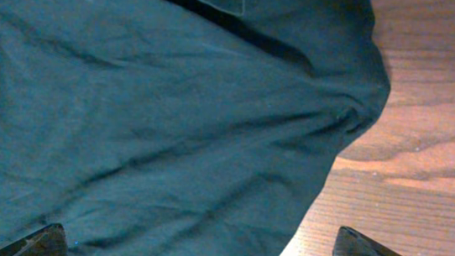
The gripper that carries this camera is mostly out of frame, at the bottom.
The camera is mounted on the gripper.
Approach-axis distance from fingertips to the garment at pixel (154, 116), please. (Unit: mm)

144mm.

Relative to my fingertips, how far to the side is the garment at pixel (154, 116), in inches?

Left: 1.5in.

